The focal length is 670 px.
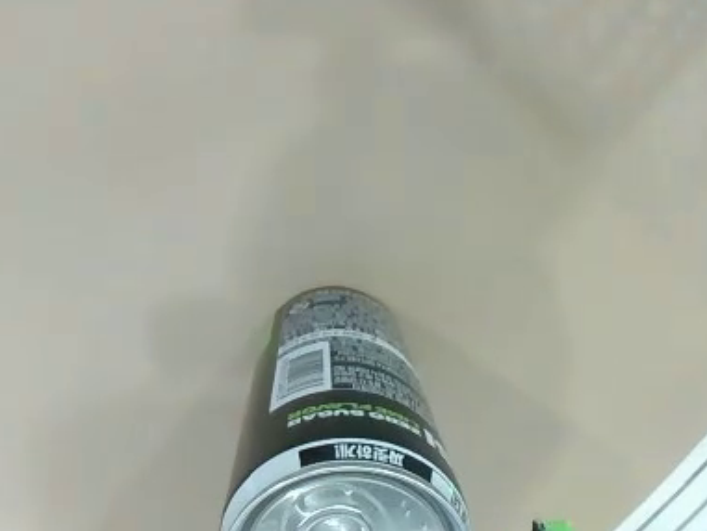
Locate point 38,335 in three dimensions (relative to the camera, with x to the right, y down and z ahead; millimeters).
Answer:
(-130, 26, 255)

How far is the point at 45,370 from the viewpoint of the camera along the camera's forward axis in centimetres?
25.8

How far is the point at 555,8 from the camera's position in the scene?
9.46 inches

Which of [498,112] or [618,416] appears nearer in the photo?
[498,112]

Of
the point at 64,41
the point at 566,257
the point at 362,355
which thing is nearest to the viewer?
the point at 362,355

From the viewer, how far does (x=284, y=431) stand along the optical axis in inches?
5.55

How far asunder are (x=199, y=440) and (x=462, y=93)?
0.17m

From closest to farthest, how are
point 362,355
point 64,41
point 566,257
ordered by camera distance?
point 362,355 → point 64,41 → point 566,257

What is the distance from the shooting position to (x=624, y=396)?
0.28m

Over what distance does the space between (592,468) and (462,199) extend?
137mm

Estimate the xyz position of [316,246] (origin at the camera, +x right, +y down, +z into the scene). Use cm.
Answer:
(-1.4, -0.8, 25.5)

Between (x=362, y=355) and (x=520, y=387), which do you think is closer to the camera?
(x=362, y=355)

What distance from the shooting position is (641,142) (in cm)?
25.2

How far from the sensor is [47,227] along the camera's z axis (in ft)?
0.81

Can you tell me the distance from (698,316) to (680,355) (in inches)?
0.76

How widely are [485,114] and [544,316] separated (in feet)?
0.28

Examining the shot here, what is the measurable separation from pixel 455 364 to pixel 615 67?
0.14m

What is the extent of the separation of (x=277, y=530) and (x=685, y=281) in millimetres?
216

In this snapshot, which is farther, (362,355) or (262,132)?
(262,132)

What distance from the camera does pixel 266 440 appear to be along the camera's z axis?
0.14 metres

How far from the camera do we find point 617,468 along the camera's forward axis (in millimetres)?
283

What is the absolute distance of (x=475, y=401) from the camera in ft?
0.89

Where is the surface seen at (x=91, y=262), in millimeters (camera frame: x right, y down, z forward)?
(-102, -3, 250)
